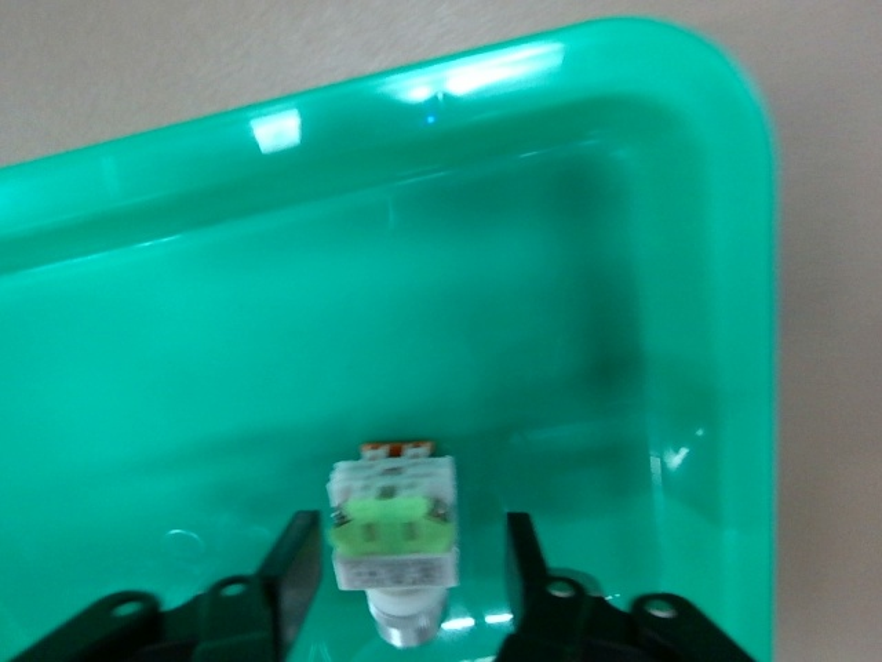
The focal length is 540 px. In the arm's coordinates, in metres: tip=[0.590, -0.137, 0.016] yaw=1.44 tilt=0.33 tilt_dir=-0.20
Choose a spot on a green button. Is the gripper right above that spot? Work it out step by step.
Green button: at (392, 524)
Where the gripper would land: (411, 539)
Gap right in the image ≈ -0.006 m
Gap up in the image ≈ 0.012 m
Image right, in the arm's axes = (cos(yaw), sin(yaw)) = (cos(1.44), sin(1.44)) = (0.130, 0.991)
Image up, in the arm's axes = (-sin(yaw), cos(yaw)) = (-0.991, 0.130)
Move = gap right × image right + gap up × image up = -0.006 × (0.130, 0.991) + 0.012 × (-0.991, 0.130) = (-0.013, -0.004) m
New position = tip + move = (0.590, -0.137) + (-0.013, -0.004) = (0.577, -0.141) m
Length of the move = √((-0.013)² + (-0.004)²) = 0.014 m
Lined up (within 0.02 m)? 0.014 < 0.02, so yes
